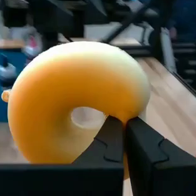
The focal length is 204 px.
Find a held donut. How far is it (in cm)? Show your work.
Position in the image: (76, 101)
Edges: (13, 138), (129, 55)
Size in the image = sqrt((129 - 13)**2 + (138 - 55)**2) = 143 px
Physical size ~ 7.3 cm
Distance = focal length * physical size / size in the image = 204 * 7.3 / 143 = 10.4 cm
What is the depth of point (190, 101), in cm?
52.6
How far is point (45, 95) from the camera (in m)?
0.096
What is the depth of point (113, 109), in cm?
9.7
